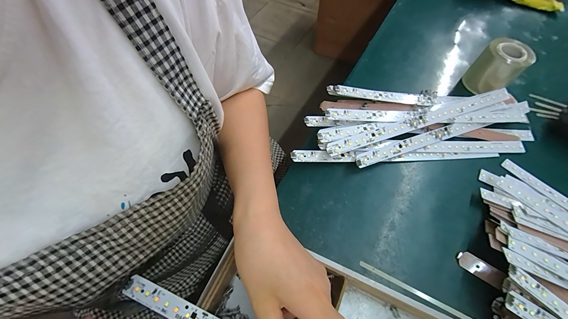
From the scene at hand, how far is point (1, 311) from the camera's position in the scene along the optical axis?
0.16 meters

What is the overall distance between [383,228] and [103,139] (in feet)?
0.93

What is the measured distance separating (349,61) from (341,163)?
3.598 feet

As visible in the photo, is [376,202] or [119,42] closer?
[119,42]

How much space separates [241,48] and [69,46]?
149 millimetres

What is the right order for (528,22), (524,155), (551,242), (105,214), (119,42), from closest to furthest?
(119,42) < (105,214) < (551,242) < (524,155) < (528,22)

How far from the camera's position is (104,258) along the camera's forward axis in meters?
0.18

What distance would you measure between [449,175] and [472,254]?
0.10 meters

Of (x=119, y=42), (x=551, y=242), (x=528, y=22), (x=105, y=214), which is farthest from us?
(x=528, y=22)

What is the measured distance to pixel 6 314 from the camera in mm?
165

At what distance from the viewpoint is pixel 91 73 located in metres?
0.14

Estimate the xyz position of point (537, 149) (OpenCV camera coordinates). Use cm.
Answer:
(35.7, -1.4, 34.9)

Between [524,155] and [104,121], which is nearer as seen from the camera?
[104,121]

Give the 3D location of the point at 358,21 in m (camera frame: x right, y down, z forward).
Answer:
(0.347, -0.647, 1.156)

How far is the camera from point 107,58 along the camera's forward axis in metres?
0.15

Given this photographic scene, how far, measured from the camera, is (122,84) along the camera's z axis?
6.24 inches

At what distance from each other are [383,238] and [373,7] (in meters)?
1.13

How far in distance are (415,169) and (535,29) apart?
0.43m

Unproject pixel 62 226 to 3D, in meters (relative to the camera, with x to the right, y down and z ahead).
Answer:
(-0.150, 0.046, 0.169)

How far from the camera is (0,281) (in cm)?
15.1

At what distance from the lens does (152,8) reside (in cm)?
15.2

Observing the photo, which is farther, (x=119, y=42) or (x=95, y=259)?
(x=95, y=259)

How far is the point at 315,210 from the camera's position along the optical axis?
0.30 meters
